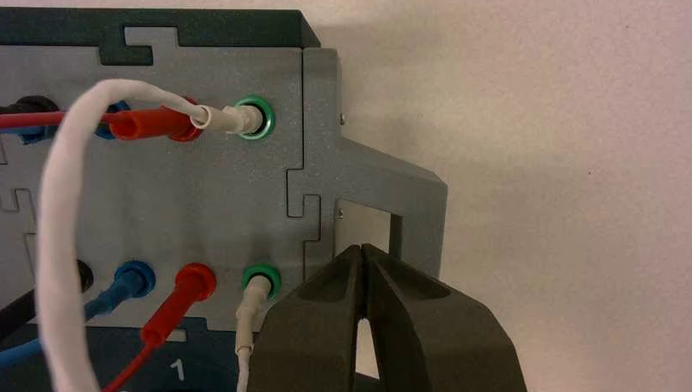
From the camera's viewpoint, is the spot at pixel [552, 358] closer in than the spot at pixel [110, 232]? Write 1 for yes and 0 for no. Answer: 0
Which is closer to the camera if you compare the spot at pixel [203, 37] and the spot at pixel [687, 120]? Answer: The spot at pixel [203, 37]
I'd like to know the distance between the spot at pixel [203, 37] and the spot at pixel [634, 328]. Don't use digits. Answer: Two hundred seventy-six millimetres
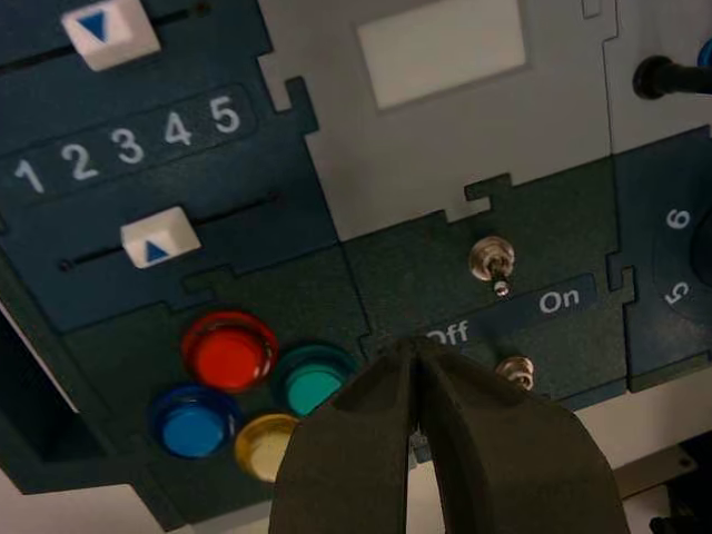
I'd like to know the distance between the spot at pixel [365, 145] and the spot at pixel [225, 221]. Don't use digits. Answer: Fifty-one millimetres
